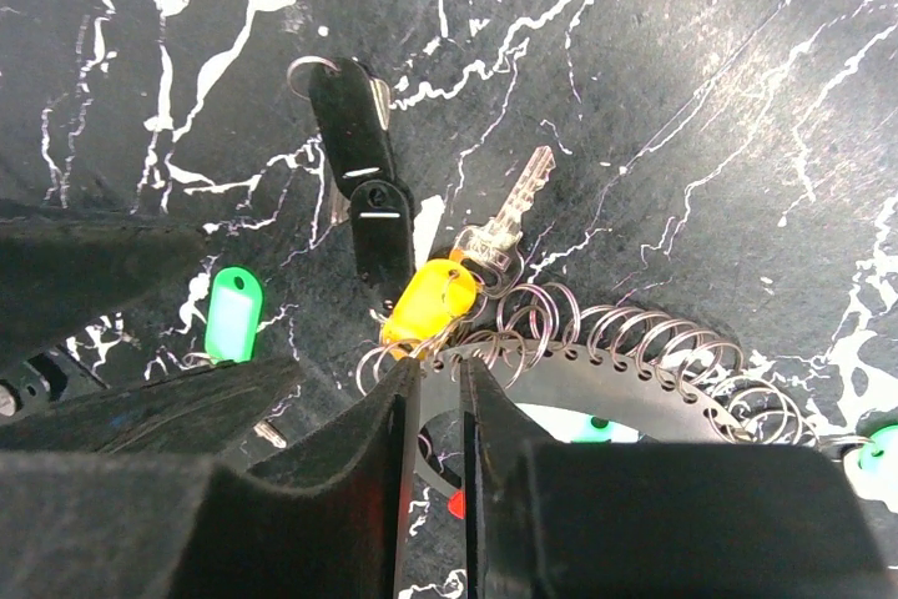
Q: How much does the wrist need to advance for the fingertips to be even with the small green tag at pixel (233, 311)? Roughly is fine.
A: Approximately 6 cm.
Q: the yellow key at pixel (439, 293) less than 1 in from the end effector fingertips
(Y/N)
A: N
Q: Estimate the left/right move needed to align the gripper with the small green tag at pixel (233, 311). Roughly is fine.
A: Probably 9 cm to the left.
